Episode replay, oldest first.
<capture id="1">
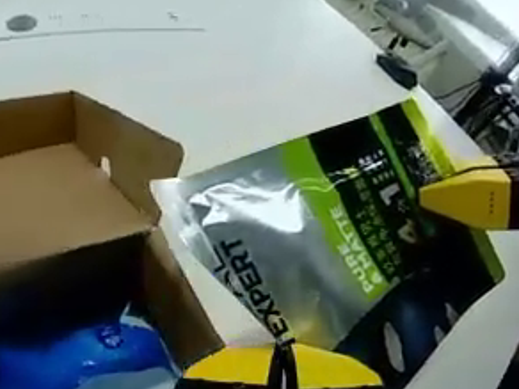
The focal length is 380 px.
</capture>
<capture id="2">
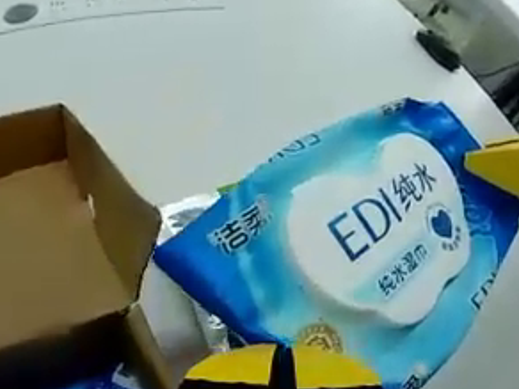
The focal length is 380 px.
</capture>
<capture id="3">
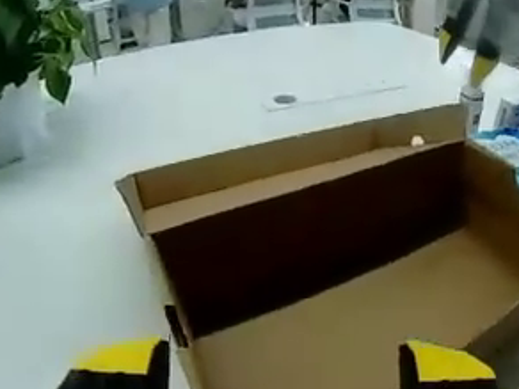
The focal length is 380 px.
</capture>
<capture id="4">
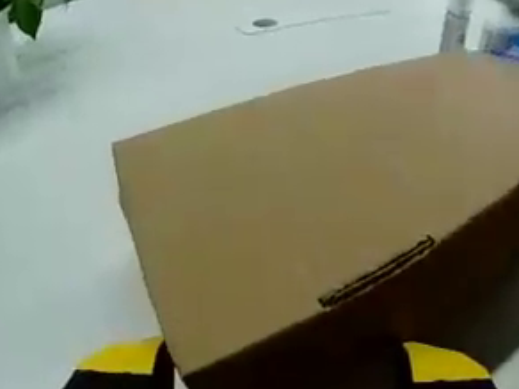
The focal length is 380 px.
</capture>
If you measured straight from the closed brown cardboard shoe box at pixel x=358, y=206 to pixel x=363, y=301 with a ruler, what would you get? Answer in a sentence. The distance is about 3.4 cm.
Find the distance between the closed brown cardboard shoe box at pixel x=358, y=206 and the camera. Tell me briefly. Maybe 11.6 cm.
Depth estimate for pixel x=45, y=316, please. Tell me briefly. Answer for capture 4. 22.3 cm from the camera.
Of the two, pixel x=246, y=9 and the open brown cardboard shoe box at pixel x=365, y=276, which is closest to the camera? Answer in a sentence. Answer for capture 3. Pretty sure it's the open brown cardboard shoe box at pixel x=365, y=276.
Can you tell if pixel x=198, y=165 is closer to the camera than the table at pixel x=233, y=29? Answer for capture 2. Yes.
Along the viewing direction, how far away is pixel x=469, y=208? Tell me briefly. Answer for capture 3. Looks like 32.5 cm.
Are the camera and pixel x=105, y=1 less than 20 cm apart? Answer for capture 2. No.
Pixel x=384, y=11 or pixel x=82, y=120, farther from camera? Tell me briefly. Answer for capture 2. pixel x=384, y=11
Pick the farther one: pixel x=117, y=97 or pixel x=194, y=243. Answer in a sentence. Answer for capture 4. The more distant is pixel x=117, y=97.
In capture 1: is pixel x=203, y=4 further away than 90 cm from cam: No.
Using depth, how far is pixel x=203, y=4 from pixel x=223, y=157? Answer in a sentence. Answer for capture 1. It's about 33.6 cm.
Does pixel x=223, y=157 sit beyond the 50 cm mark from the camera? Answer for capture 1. No.
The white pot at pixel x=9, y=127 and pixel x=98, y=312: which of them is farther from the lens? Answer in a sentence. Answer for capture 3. The white pot at pixel x=9, y=127 is deeper.
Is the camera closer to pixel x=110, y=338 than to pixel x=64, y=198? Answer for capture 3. Yes.
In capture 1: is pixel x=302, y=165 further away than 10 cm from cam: Yes.
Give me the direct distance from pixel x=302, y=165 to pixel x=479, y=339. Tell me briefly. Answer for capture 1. ~31.4 cm
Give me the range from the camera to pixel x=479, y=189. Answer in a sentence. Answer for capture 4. It's roughly 11.5 cm from the lens.
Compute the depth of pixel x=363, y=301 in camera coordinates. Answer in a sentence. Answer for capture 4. I'd say 9.3 cm.
